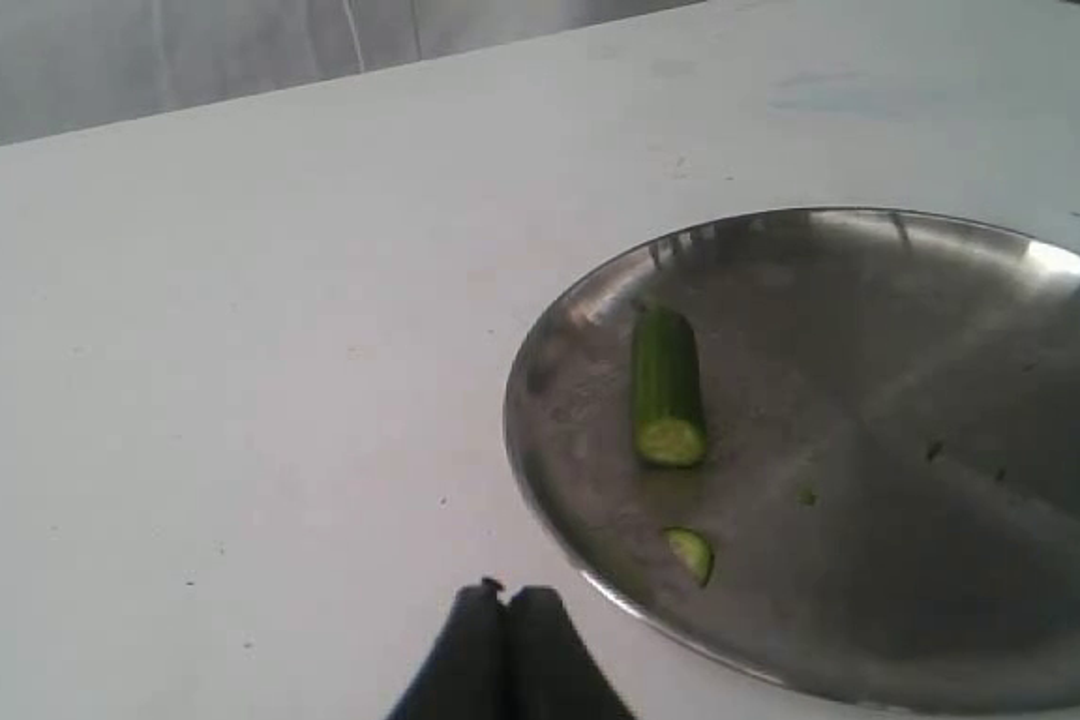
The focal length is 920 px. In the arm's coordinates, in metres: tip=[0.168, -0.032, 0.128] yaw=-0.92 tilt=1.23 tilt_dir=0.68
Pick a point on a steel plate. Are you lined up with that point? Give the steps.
Steel plate: pixel (891, 495)
Where the gripper would land if it went straight down: below the picture
Offset right in the picture ≈ 0.122 m
Offset up in the picture ≈ 0.149 m
Picture right, in the arm's axes = (cos(yaw), sin(yaw)) = (cos(-0.92), sin(-0.92)) = (0.606, -0.796)
Picture up, in the arm's axes = (-sin(yaw), cos(yaw)) = (0.796, 0.606)
Move = offset right · picture right + offset up · picture up = 0.122 · (0.606, -0.796) + 0.149 · (0.796, 0.606) = (0.193, -0.007) m
Goal = tip + move = (0.168, -0.032) + (0.193, -0.007) = (0.361, -0.039) m
Distance to move = √(0.193² + (-0.007)²) = 0.193 m
Lined up (within 0.02 m)? 0.193 ≥ 0.02, so no
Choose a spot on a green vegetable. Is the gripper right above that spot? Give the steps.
Green vegetable: pixel (670, 426)
Where the gripper would land if it went straight down: below the picture
Offset right in the picture ≈ 0.051 m
Offset up in the picture ≈ 0.171 m
Picture right, in the arm's axes = (cos(yaw), sin(yaw)) = (cos(-0.92), sin(-0.92)) = (0.606, -0.796)
Picture up, in the arm's axes = (-sin(yaw), cos(yaw)) = (0.796, 0.606)
Move = offset right · picture right + offset up · picture up = 0.051 · (0.606, -0.796) + 0.171 · (0.796, 0.606) = (0.167, 0.063) m
Goal = tip + move = (0.168, -0.032) + (0.167, 0.063) = (0.335, 0.031) m
Distance to move = √(0.167² + 0.063²) = 0.178 m
Lined up (within 0.02 m)? 0.178 ≥ 0.02, so no
